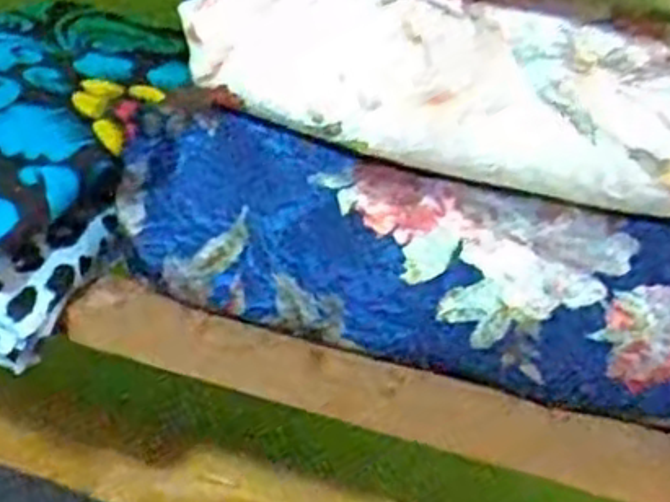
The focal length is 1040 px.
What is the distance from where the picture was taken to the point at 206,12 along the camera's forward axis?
44.8 cm

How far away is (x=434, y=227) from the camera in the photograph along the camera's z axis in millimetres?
456

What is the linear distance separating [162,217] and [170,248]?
1.5 cm

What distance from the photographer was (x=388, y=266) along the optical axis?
0.46 meters

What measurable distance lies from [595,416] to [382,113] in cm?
16.0

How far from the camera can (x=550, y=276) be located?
0.45 meters

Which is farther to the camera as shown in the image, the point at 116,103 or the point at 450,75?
the point at 116,103

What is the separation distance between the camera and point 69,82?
0.56m

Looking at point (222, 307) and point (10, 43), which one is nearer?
point (222, 307)

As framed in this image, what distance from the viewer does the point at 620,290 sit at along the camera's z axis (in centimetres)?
44.1

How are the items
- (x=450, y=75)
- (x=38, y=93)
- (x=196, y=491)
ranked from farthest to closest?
(x=196, y=491) → (x=38, y=93) → (x=450, y=75)

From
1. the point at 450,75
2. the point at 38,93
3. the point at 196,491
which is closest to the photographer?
the point at 450,75

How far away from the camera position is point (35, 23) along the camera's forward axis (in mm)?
627

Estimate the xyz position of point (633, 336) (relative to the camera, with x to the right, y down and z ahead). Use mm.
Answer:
(123, 36, 440)

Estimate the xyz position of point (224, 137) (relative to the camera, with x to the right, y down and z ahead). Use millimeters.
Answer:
(-51, -52, 474)

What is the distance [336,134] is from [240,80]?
4.8 centimetres

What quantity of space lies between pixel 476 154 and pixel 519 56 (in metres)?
0.05

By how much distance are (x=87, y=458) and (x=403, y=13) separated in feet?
1.35

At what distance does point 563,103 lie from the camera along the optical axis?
16.71 inches

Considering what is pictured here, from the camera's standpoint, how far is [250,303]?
0.48 m

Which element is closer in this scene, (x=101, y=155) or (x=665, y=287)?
(x=665, y=287)

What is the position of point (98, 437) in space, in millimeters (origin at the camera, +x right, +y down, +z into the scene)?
(-163, 129, 704)

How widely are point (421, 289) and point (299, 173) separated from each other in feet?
0.24
